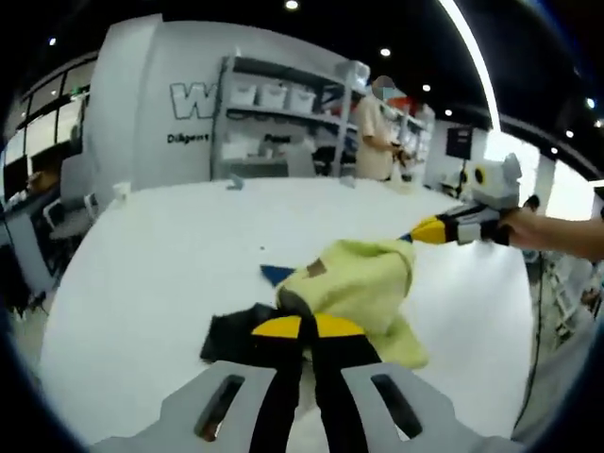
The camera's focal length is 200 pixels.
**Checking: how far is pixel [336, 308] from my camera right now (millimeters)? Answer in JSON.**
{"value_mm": 115}

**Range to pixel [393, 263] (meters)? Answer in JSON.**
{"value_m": 0.13}

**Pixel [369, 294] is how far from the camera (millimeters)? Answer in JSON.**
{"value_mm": 122}

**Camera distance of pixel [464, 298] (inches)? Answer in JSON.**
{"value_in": 7}

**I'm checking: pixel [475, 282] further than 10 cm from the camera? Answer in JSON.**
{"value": true}

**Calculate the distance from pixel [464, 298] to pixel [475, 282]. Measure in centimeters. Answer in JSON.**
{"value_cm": 6}

